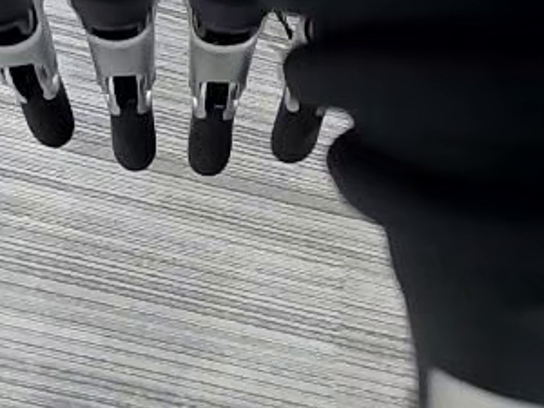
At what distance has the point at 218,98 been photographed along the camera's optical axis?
161 millimetres

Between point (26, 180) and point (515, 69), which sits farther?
point (26, 180)

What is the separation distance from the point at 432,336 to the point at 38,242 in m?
0.560

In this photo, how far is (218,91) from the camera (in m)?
0.156

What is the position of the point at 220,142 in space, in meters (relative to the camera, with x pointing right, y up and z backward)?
(-0.018, 0.021, -0.198)

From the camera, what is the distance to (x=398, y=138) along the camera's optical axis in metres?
0.064

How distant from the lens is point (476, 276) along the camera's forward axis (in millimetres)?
64

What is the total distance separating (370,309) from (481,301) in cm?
59.1

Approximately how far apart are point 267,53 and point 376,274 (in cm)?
32.4

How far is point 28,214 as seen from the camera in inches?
22.77

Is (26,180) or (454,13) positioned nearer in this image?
(454,13)

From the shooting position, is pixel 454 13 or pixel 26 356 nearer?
pixel 454 13

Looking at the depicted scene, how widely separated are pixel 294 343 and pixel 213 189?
19.6cm

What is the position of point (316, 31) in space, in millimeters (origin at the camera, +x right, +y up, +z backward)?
(5, 19, -67)

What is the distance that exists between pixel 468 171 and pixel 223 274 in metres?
0.559

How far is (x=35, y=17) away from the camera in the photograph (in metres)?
0.124

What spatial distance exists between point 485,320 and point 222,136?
14.0 centimetres

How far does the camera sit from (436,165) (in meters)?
0.062

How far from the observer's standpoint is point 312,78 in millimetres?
71

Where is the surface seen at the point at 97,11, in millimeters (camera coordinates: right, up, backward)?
(-35, 38, -113)

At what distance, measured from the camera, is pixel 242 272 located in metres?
0.616
